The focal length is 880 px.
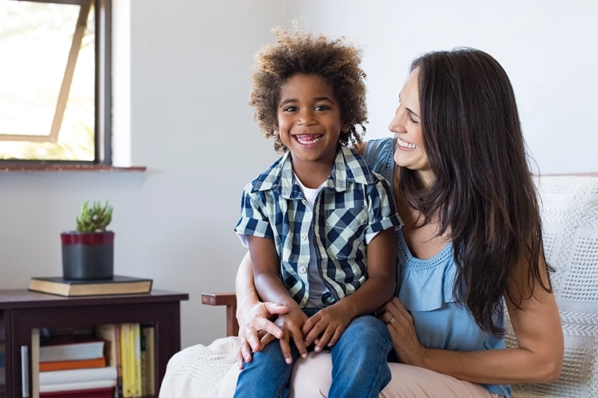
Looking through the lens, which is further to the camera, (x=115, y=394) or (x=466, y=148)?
(x=115, y=394)

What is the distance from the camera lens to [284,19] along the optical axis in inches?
133

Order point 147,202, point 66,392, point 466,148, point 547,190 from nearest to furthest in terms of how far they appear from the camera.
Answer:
point 466,148, point 547,190, point 66,392, point 147,202

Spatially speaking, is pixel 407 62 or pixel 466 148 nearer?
pixel 466 148

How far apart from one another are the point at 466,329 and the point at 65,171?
178 centimetres

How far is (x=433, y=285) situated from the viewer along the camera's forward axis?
159 centimetres

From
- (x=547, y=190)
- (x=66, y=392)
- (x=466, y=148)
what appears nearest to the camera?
(x=466, y=148)

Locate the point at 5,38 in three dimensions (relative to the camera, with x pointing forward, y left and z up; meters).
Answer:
(3.06, 1.02, 0.55)

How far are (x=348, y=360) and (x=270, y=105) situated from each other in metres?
0.64

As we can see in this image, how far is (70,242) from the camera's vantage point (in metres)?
2.65

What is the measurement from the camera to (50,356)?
2.51 m

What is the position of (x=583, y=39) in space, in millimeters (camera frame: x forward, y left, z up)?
(2093, -681, 382)

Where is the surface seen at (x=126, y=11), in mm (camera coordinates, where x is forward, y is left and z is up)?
(3085, 604, 656)

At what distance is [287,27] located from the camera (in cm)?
336

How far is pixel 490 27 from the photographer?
2379 millimetres

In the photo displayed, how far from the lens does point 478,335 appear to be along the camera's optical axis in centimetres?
159

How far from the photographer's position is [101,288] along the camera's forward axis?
2.57 m

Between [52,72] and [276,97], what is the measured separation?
160 centimetres

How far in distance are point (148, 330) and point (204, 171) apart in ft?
2.44

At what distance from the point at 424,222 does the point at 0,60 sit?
196cm

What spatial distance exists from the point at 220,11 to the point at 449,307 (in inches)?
77.1

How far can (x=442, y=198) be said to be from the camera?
156cm

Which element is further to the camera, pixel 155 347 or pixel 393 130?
pixel 155 347
